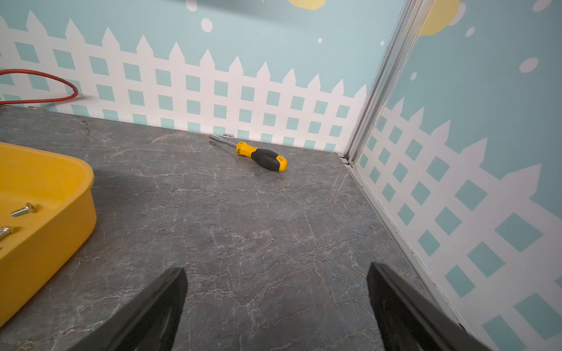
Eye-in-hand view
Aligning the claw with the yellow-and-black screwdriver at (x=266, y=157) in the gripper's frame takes 2.3 cm left and 6.2 cm down.
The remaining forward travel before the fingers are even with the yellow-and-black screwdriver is 28.9 cm.
